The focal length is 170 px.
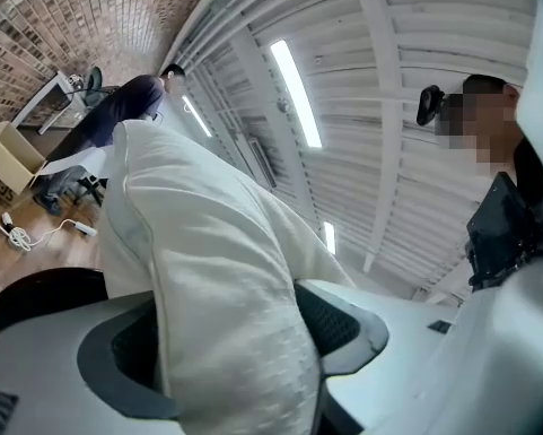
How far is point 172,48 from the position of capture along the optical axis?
1781mm

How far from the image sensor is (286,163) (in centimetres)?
313.8

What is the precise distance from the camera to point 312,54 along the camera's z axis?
1.486m

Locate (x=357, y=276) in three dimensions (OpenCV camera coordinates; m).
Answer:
(2.245, 1.536, 4.285)

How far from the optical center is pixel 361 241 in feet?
12.702

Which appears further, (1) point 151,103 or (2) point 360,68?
(2) point 360,68

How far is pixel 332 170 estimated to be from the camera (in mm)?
2907

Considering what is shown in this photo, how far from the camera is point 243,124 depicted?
3327 millimetres

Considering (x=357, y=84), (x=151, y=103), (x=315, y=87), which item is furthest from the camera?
(x=315, y=87)

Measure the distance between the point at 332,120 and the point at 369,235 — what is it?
8.275ft

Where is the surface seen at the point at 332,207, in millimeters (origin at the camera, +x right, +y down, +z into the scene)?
(1353, -210, 3768)

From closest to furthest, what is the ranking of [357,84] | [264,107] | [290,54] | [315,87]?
1. [290,54]
2. [357,84]
3. [315,87]
4. [264,107]

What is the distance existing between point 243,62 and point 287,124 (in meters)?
1.201

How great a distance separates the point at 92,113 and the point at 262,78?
7.206 ft

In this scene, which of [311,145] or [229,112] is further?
[229,112]

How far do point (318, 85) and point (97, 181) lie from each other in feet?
9.589

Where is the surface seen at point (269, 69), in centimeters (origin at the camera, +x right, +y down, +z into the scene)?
(4.9, -213.0, 196.2)

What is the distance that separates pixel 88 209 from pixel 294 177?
130.67 inches

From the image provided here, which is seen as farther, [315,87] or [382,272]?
[382,272]

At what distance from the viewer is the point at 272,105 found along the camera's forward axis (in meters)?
2.312

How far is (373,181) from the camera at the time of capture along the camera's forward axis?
8.094 ft

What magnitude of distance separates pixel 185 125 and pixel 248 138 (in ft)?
6.096

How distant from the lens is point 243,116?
3243 millimetres
